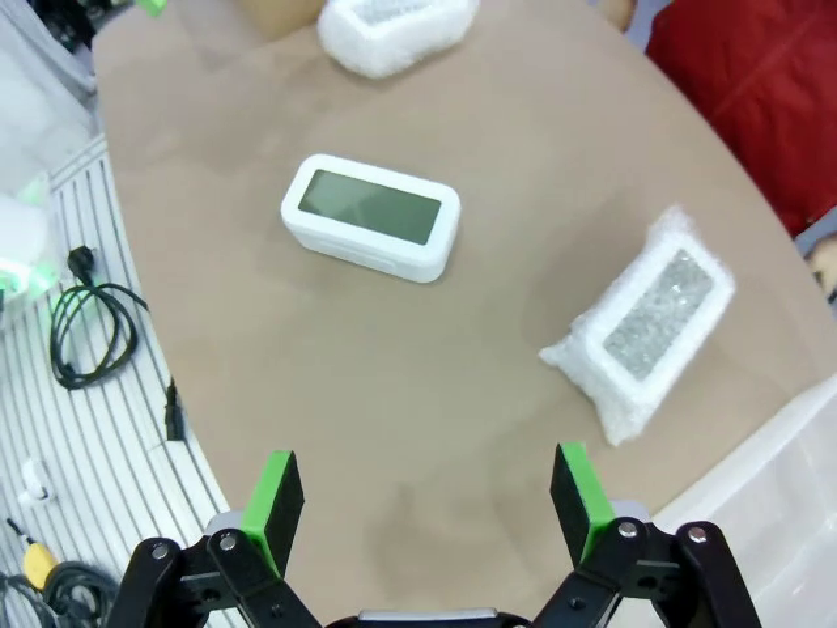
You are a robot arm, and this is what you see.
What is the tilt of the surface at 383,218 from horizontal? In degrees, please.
1

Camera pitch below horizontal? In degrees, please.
74

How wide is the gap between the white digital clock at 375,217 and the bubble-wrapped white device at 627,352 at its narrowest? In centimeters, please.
9.7

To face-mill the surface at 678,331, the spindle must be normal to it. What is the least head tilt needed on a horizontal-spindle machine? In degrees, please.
89

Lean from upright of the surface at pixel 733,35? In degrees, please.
8

